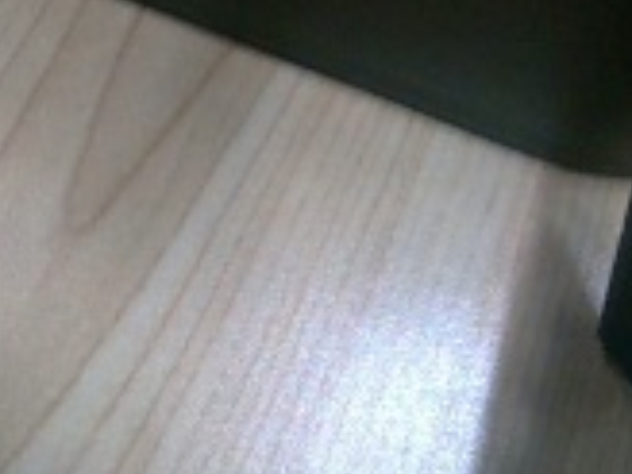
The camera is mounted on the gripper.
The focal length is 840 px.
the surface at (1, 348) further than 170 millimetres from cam no
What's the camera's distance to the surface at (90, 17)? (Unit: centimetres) Around 10.7 centimetres.
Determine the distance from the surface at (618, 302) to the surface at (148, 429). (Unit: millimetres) Looks like 50 millimetres.
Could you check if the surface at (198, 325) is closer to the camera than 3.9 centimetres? no
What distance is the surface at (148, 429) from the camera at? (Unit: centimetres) 9.2 centimetres or so.
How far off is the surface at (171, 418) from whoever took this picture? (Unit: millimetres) The camera is 93 millimetres from the surface at (171, 418).
